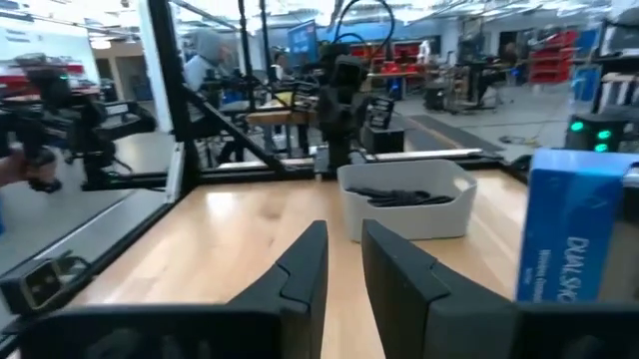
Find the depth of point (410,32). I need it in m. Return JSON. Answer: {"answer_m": 4.86}
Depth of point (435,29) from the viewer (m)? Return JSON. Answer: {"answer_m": 4.86}
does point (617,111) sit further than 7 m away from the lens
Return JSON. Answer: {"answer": false}
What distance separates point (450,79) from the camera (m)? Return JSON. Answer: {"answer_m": 4.99}
